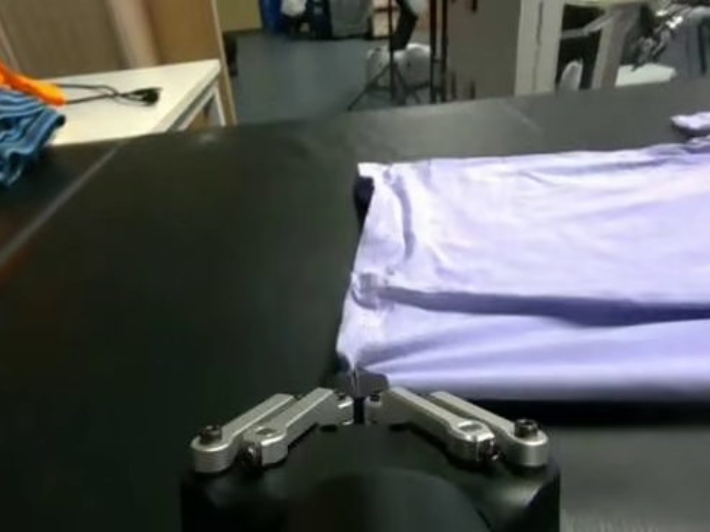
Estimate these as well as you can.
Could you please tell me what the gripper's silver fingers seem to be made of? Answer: Metal, by the look of it.
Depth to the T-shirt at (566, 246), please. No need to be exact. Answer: Approximately 33 cm
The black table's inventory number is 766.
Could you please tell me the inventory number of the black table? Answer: The black table's inventory number is 766.
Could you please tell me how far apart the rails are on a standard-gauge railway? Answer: About 1.435 metres.
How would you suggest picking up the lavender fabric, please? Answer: Please pinch it gently by an edge and lift slowly so that it doesn't bunch up.
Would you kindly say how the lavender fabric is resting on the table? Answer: Lying flat, with some wrinkles.
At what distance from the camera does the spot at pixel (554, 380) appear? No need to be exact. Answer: Approximately 23 cm
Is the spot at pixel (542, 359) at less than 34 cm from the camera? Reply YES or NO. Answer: YES
